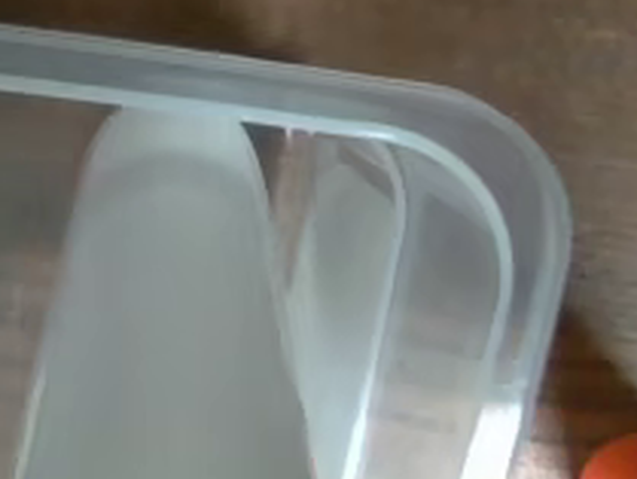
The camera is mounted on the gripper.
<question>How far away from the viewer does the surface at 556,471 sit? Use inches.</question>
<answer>approx. 10.0 in</answer>
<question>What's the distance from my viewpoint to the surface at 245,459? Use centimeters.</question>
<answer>approx. 9.5 cm</answer>
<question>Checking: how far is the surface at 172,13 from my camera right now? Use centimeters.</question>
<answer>approx. 20.1 cm</answer>
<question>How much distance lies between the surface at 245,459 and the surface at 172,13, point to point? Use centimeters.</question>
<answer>approx. 12.7 cm</answer>
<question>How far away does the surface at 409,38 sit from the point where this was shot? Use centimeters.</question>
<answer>approx. 21.4 cm</answer>
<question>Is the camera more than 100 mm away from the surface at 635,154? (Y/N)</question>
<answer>Y</answer>
